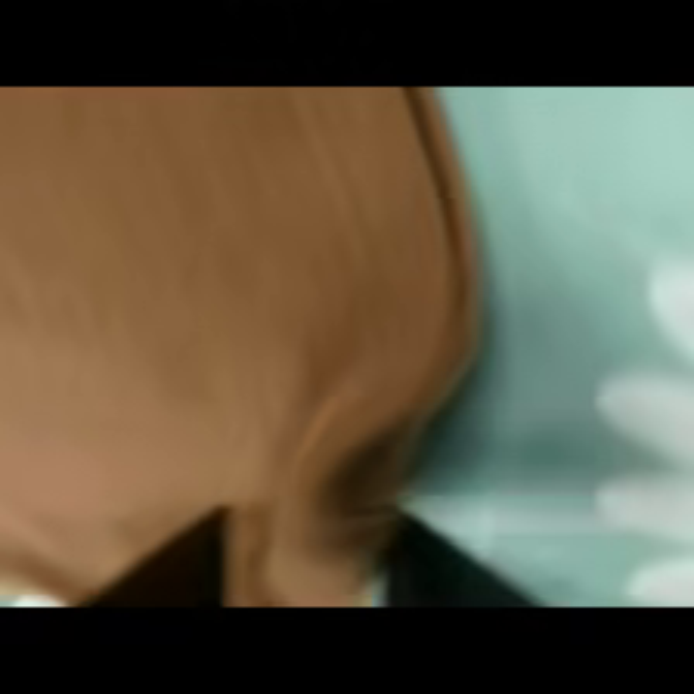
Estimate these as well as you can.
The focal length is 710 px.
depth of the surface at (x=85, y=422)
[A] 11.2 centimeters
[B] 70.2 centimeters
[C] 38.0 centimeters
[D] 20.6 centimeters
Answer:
[D] 20.6 centimeters
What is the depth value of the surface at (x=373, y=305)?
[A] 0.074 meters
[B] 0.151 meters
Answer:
[B] 0.151 meters
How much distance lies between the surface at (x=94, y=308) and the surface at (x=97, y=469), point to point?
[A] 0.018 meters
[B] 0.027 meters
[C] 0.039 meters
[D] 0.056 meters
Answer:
[D] 0.056 meters
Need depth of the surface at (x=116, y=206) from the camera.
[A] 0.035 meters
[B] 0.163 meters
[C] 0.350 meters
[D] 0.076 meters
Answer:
[B] 0.163 meters
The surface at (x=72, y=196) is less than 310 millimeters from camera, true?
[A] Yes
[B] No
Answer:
[A] Yes
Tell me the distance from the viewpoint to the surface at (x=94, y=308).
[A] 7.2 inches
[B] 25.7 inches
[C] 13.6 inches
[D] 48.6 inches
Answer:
[A] 7.2 inches
